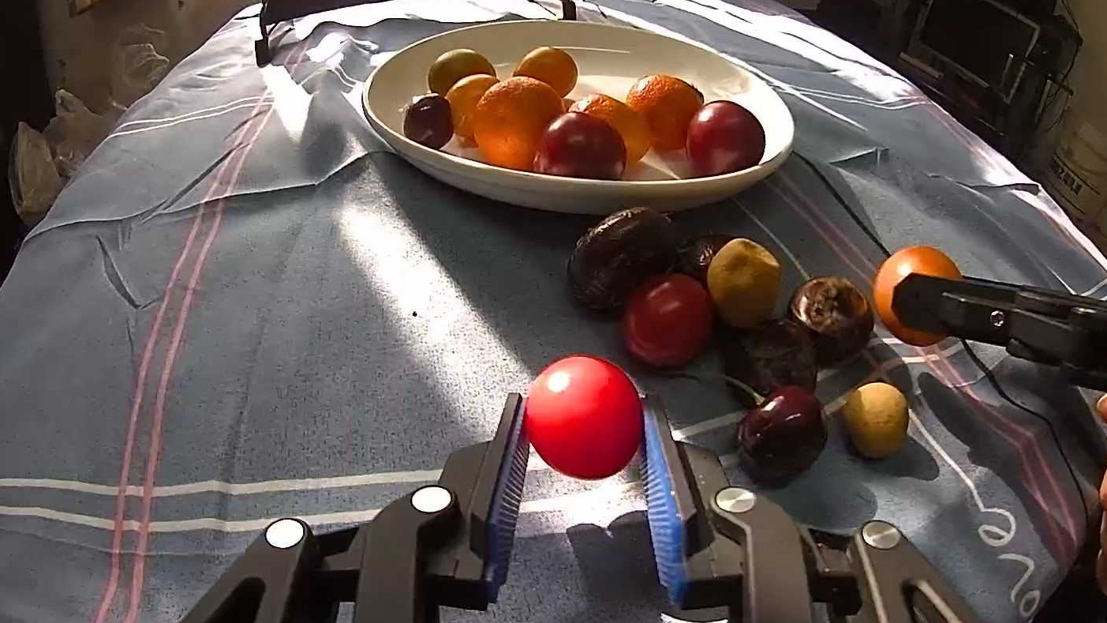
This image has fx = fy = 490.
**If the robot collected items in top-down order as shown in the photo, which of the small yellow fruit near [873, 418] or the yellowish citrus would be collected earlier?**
the yellowish citrus

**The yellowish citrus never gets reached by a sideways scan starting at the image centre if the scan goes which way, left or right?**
left

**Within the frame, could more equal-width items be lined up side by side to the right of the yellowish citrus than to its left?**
no

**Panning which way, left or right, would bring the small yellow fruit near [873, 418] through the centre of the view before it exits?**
right

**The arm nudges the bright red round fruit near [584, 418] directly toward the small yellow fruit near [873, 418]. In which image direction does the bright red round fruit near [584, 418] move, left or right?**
right

